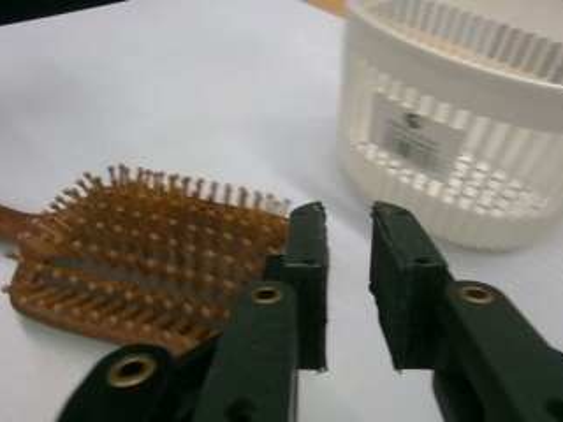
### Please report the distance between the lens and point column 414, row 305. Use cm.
Approximately 7.4 cm.

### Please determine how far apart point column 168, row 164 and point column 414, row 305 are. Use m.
Approximately 0.209 m.

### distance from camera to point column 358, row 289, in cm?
Approximately 18.6 cm.

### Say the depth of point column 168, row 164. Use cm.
Approximately 25.2 cm.

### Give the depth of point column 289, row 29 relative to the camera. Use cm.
Approximately 40.7 cm.

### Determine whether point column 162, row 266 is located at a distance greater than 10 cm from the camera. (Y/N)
Y.

